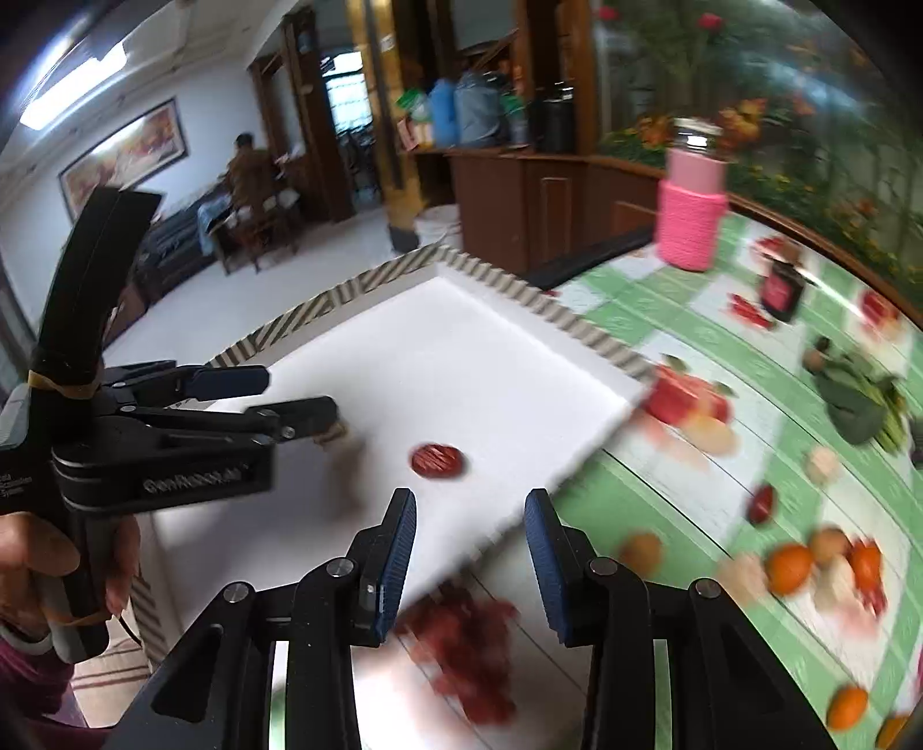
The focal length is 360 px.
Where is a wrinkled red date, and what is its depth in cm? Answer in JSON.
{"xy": [434, 462], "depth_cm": 18.7}
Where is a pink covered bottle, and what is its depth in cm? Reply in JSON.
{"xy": [693, 201], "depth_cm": 27.9}
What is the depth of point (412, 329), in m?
0.28
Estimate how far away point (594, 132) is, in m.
0.96
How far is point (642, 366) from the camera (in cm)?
19.7
